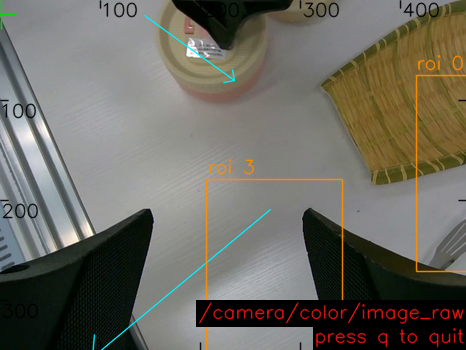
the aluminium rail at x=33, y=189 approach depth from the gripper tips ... 5.2 inches
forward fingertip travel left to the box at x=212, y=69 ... 7.4 inches
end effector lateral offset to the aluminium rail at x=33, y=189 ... left 9.6 inches
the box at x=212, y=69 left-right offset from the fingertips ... left 0.7 inches
